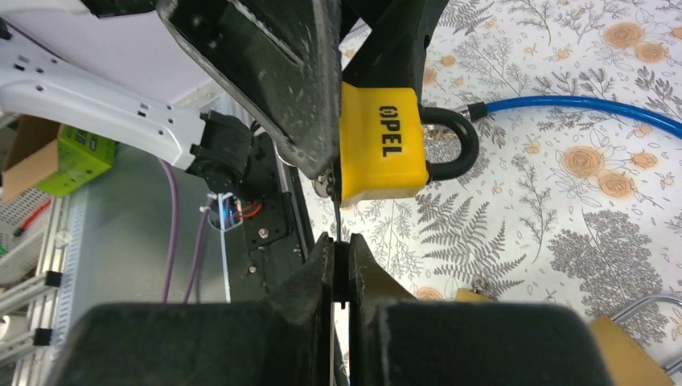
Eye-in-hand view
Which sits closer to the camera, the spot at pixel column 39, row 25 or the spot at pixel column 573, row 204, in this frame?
The spot at pixel column 573, row 204.
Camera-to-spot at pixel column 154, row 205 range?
About 64.4 cm.
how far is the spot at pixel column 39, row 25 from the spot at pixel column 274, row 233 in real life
About 52.3 cm.
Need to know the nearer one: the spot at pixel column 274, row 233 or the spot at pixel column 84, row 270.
The spot at pixel column 274, row 233.
